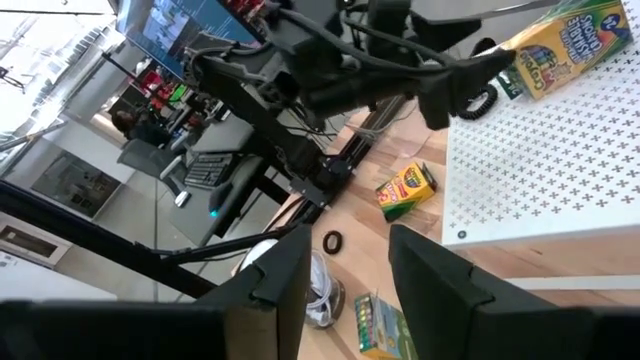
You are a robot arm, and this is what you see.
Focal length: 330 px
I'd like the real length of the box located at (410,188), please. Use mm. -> 109
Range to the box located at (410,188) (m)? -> 0.594
